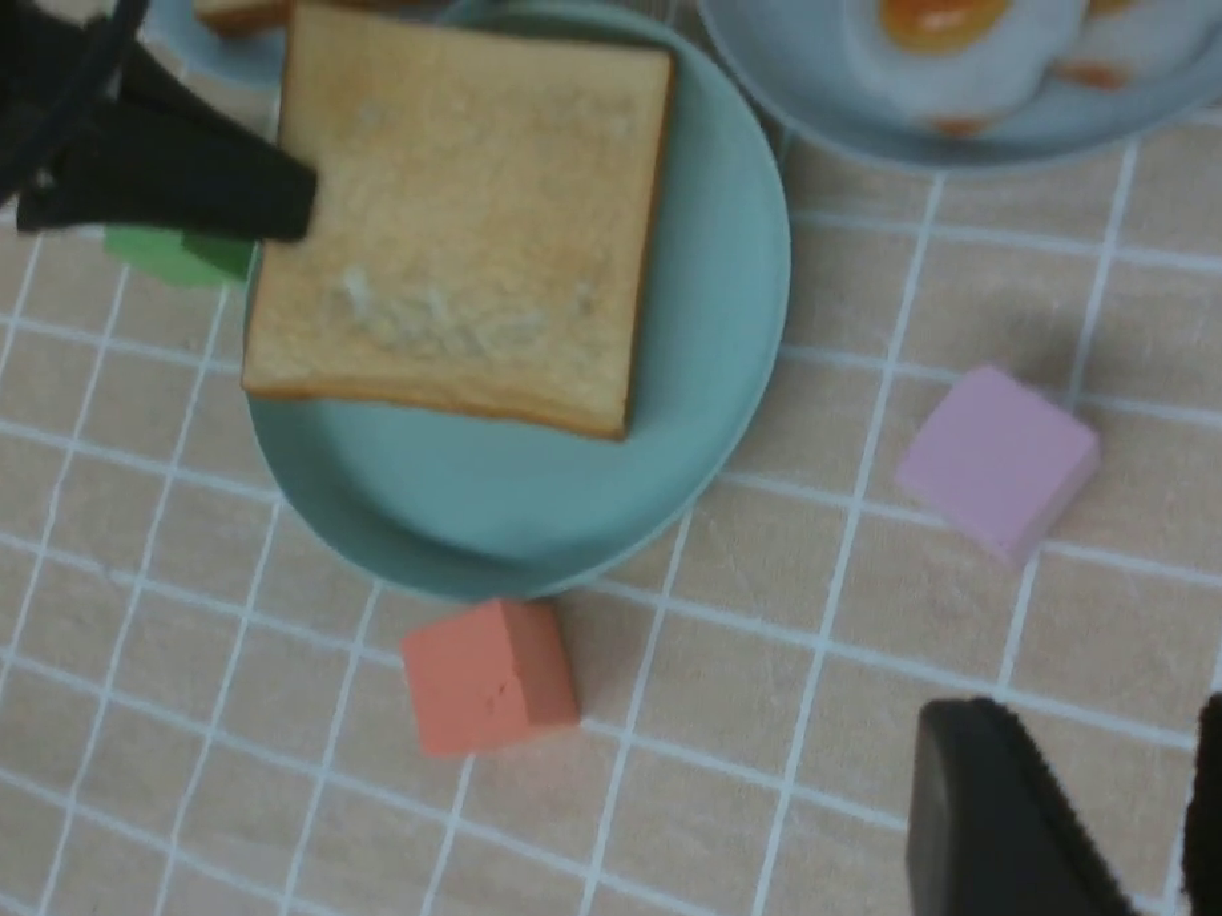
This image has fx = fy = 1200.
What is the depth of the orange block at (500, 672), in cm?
34.7
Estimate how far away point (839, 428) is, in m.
0.34
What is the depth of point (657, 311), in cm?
36.7
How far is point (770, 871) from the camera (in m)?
0.33
